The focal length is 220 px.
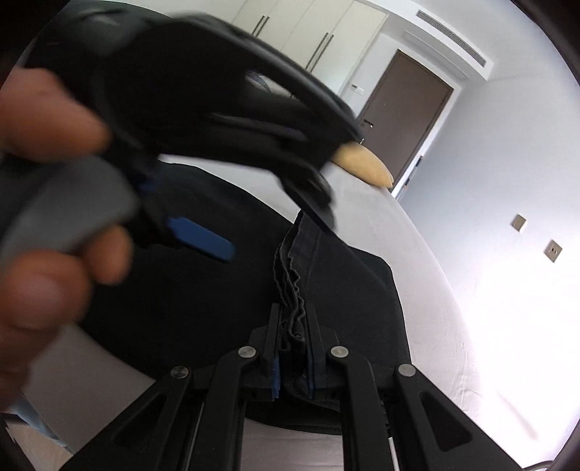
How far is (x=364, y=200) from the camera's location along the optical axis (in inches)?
27.42

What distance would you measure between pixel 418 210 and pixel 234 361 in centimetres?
269.1

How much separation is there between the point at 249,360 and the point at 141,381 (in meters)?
0.111

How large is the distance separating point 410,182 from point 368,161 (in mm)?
2245

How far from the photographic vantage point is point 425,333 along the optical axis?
0.285 m

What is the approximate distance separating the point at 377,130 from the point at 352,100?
0.534 meters

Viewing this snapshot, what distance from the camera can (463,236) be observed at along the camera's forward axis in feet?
4.653

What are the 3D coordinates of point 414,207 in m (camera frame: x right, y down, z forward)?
(1.490, -0.505, 2.359)

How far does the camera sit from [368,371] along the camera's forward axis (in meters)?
0.064

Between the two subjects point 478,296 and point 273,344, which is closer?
point 273,344

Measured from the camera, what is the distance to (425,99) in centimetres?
210.1

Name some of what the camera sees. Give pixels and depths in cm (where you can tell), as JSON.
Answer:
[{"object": "bed", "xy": [428, 290], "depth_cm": 40.2}, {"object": "brown door", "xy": [405, 120], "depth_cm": 235.4}, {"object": "tan pillow", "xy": [366, 165], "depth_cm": 91.3}, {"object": "pants", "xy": [203, 290]}]

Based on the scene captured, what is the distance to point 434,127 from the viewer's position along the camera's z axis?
2.258m

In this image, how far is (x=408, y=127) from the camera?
240.0 centimetres

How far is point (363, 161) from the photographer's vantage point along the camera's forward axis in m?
0.915

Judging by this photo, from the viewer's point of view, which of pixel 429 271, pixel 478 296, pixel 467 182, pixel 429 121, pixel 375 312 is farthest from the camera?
pixel 429 121

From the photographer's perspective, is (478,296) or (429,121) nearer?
(478,296)

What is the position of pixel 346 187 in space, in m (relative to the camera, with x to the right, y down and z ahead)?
(0.193, -0.214, 0.731)
